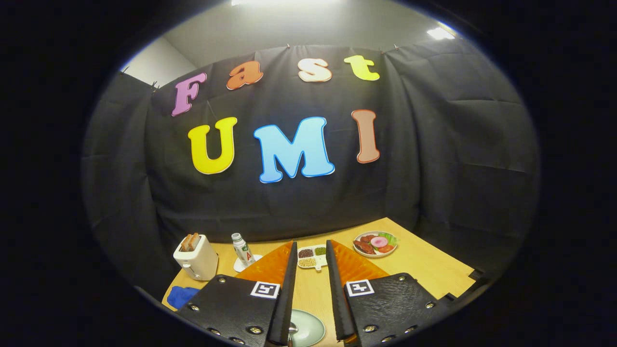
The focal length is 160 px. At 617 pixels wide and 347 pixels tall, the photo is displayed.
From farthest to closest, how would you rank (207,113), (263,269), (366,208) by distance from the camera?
(366,208)
(207,113)
(263,269)

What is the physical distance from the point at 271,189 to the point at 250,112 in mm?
330

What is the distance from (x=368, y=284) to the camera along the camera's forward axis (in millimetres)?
65

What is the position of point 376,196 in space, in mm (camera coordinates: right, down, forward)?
(266, 82, 626)

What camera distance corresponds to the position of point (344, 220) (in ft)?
1.986

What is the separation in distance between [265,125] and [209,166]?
267mm

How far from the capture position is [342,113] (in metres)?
0.544

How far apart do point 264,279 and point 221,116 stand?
1.972 ft

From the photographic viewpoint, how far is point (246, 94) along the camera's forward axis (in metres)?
0.480

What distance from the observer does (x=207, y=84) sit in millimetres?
435

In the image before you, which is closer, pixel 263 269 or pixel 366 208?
pixel 263 269

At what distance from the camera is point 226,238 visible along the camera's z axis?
51.8 cm

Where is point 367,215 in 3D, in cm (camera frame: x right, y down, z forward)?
(23.1, 17.5, 62.8)

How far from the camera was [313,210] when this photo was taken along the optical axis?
56.9 centimetres

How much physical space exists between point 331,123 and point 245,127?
31.2 cm

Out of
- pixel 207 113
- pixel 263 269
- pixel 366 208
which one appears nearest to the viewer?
pixel 263 269

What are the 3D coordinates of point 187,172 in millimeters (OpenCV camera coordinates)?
(-477, -33, 459)

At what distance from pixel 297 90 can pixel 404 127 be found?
0.479 meters

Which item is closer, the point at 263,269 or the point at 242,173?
the point at 263,269

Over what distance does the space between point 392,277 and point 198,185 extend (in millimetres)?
633

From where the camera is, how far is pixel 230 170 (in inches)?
19.74

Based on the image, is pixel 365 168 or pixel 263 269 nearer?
pixel 263 269

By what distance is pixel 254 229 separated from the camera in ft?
1.752
